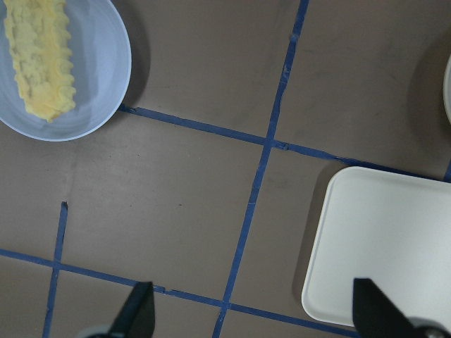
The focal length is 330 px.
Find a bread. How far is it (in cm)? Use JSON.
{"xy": [38, 57], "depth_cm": 36.3}
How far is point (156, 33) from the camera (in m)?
0.403
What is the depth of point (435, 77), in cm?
40.3
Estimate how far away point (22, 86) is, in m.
0.373
